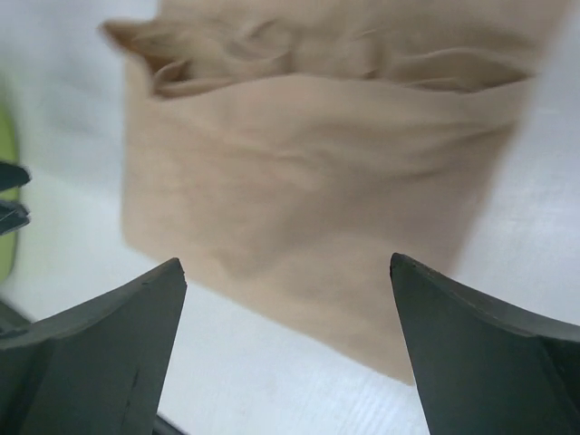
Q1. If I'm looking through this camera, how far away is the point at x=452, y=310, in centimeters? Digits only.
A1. 9.3

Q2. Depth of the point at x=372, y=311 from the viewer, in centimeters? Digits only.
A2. 25.8

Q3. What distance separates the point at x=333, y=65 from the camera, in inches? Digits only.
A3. 8.7

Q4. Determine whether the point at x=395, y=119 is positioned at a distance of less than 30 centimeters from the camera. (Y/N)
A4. Y.

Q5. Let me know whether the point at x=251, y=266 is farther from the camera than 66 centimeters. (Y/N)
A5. N.

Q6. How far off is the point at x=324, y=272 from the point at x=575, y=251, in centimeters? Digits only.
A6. 15.2

